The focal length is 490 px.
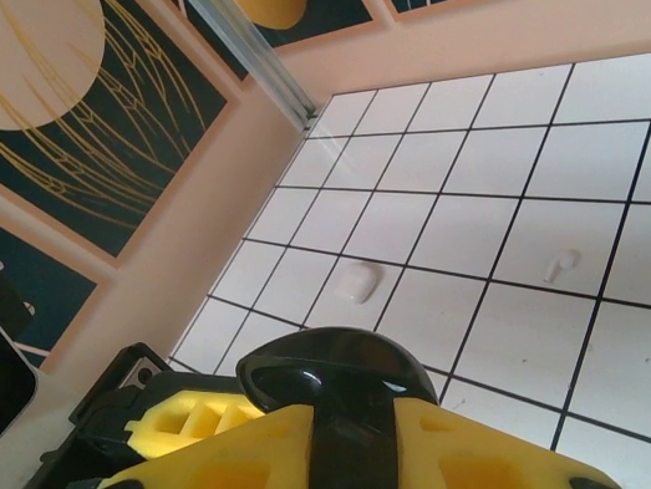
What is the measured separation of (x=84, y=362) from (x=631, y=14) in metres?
0.785

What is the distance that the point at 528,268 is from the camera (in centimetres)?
45.0

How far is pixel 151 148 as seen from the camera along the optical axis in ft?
2.386

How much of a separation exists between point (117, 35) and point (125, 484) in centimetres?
73.9

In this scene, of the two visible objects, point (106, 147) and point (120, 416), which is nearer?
point (120, 416)

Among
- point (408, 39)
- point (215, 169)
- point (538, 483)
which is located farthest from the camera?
point (215, 169)

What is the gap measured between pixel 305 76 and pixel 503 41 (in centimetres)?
35.6

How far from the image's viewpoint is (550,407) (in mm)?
372

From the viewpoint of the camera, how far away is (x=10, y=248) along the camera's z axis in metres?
0.614

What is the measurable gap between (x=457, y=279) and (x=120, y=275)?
47.9 centimetres

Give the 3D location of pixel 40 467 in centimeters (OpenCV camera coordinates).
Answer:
(-8.2, 6.4, 14.2)

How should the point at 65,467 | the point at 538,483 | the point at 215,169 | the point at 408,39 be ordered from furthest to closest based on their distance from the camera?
1. the point at 215,169
2. the point at 408,39
3. the point at 65,467
4. the point at 538,483

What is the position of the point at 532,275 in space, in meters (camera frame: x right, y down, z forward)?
(0.190, 0.029, 0.445)

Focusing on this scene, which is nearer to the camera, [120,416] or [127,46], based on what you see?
[120,416]

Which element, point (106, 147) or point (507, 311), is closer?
point (507, 311)

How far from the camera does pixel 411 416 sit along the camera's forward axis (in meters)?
0.081

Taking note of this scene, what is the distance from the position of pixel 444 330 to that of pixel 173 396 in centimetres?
35.8

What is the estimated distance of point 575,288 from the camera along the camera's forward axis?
41.4 centimetres

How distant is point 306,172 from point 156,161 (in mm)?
223

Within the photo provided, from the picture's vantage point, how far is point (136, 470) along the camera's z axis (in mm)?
67

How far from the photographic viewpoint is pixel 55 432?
0.152 meters

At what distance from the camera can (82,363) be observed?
0.681 meters

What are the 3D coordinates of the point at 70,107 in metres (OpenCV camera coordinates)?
(-0.332, -0.178, 0.648)
